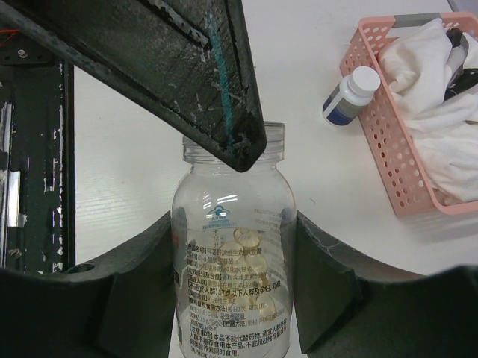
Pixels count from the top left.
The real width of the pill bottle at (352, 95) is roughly 4.6 cm.
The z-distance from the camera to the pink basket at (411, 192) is 37.1 cm.
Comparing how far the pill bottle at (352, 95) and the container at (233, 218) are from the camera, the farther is the pill bottle.
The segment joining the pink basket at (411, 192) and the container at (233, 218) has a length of 35.1 cm.
